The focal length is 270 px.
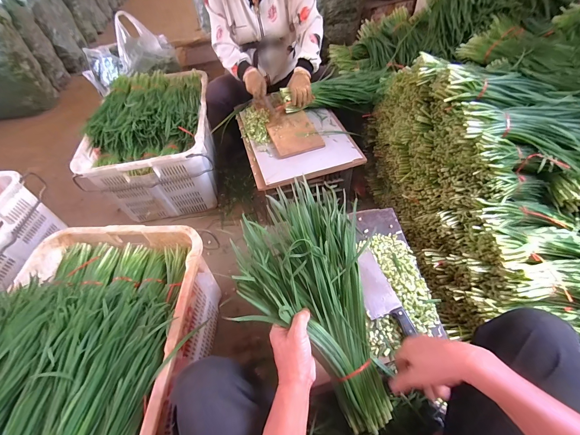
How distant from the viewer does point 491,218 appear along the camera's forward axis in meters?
0.73

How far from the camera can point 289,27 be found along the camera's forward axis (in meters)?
1.06

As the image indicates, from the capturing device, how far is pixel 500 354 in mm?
439

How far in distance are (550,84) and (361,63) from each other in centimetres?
82.7

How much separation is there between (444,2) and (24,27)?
7.585 ft

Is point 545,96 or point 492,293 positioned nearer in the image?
point 492,293

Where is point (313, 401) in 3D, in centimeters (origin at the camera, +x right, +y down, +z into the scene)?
(6.3, 48.8, 72.3)

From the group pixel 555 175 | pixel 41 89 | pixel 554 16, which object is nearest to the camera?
pixel 555 175

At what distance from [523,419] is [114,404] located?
0.65 meters

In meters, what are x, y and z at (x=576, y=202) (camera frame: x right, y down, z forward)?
(0.779, -0.039, 0.742)

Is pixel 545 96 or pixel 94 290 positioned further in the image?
pixel 545 96

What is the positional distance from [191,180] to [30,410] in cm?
75.0

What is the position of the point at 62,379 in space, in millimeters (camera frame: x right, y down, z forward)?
(-431, 307, 516)

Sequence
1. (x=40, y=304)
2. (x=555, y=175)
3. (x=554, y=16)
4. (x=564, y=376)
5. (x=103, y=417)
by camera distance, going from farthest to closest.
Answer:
(x=554, y=16)
(x=555, y=175)
(x=40, y=304)
(x=103, y=417)
(x=564, y=376)

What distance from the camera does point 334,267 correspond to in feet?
1.63

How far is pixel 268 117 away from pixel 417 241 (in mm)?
698

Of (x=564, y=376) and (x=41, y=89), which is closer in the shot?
(x=564, y=376)

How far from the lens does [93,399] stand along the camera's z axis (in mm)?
512

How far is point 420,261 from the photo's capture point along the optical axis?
84.4 centimetres

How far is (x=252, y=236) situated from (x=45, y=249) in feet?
2.12

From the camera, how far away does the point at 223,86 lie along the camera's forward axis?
1117mm

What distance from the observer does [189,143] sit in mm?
1021

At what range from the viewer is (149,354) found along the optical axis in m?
0.56
